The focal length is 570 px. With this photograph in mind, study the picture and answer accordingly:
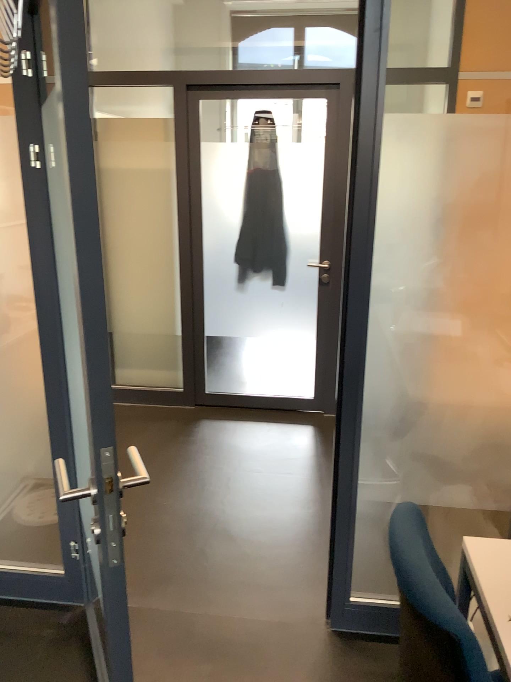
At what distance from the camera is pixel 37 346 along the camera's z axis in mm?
1930

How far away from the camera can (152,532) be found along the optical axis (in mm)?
2537

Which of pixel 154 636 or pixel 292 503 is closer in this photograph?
pixel 154 636

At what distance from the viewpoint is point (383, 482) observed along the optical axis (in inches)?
75.9

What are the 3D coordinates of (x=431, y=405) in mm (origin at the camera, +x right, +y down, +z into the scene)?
(569, 230, 1823)

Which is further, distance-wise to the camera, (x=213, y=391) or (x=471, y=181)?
(x=213, y=391)

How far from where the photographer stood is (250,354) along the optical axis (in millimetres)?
3816

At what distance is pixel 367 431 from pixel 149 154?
2470 millimetres

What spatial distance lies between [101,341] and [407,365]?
1.12 meters

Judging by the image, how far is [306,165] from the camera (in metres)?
3.44

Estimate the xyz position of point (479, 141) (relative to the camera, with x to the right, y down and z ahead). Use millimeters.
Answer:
(627, -537, 1582)

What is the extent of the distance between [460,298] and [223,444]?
204 cm

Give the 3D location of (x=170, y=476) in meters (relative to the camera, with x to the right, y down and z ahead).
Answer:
(-0.45, 0.77, 3.03)

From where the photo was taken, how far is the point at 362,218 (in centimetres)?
164

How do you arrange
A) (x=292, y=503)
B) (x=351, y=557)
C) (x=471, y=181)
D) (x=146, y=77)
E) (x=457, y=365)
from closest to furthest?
1. (x=471, y=181)
2. (x=457, y=365)
3. (x=351, y=557)
4. (x=292, y=503)
5. (x=146, y=77)

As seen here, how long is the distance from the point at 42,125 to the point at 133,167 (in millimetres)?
2097

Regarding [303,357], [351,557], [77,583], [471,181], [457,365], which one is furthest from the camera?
[303,357]

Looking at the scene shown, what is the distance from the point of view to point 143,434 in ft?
11.7

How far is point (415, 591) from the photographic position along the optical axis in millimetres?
917

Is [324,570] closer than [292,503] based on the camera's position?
Yes

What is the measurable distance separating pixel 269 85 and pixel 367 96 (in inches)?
75.3

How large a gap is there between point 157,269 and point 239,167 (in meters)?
0.87

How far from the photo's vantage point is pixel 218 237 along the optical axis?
3.64 m
